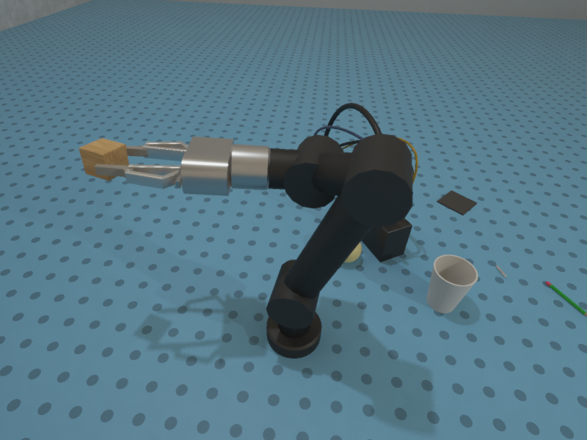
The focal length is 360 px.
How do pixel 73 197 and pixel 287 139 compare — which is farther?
pixel 287 139

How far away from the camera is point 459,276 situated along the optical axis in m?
0.729

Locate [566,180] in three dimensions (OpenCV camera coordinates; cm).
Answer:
(85.7, -12.3, 112.2)

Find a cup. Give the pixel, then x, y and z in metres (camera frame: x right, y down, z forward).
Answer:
(446, 291), at (0.292, 0.136, 0.682)

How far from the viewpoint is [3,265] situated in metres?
0.803

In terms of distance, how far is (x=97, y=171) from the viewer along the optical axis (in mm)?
484

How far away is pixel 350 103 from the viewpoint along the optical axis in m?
0.853

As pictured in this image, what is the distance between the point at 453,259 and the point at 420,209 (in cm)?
29.5

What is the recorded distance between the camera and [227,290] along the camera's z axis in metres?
0.763

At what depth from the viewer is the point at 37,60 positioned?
1884 mm

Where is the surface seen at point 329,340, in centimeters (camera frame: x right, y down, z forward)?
(6.9, 22.9, 67.9)

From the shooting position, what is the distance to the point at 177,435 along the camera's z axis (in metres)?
0.550

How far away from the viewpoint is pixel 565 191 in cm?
107.6

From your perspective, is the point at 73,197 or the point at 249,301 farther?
the point at 73,197

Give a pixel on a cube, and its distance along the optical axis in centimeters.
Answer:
(103, 156), 48.2 centimeters

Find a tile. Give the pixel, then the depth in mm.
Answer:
(456, 202), 1013 mm

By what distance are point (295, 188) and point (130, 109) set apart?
1207 millimetres

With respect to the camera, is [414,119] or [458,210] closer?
[458,210]

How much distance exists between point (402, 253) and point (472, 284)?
8.09 inches

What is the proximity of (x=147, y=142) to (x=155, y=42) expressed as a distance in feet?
6.616
